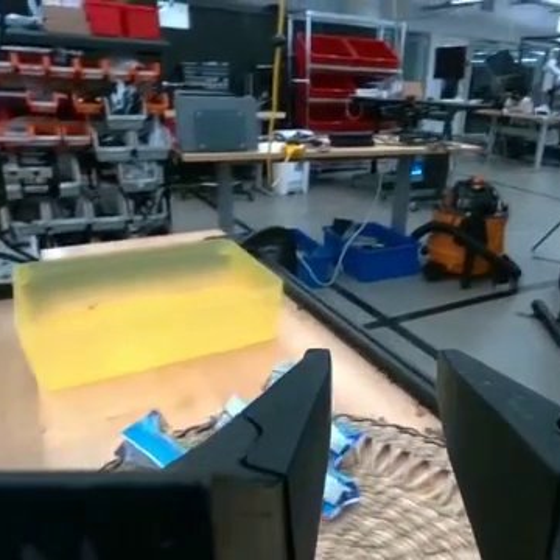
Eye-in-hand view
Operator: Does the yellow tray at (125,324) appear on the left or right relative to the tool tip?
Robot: left
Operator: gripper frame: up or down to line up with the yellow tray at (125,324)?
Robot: down
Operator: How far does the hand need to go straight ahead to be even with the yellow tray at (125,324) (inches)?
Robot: 12.8
